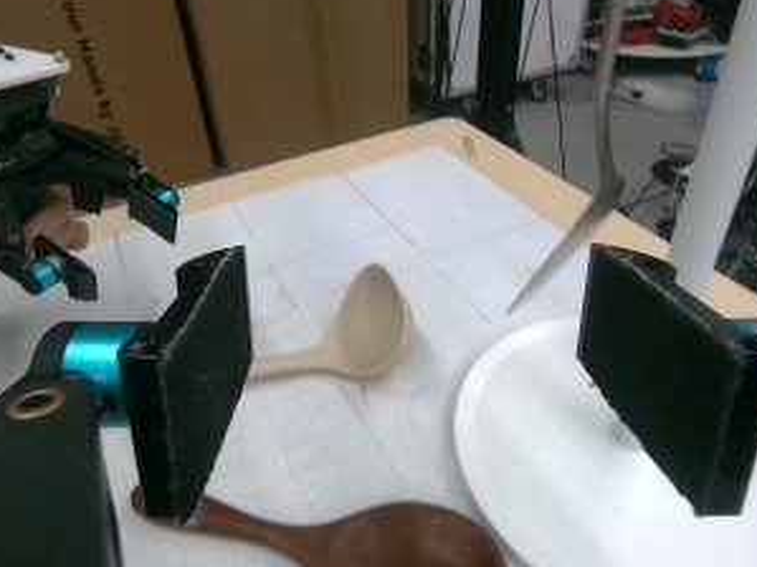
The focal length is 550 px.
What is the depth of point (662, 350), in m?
0.082
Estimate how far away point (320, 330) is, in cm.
43.1
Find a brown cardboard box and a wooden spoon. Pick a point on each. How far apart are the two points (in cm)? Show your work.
Brown cardboard box: at (297, 18), depth ~ 180.0 cm
Wooden spoon: at (408, 535), depth ~ 28.6 cm
Difference across the image ~ 96.8 cm
Depth difference = 180.0 - 28.6 = 151.4 cm
Distance = sqrt(difference across the image**2 + depth difference**2) = sqrt(96.8**2 + 151.4**2) = 179.7 cm
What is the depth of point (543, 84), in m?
2.428
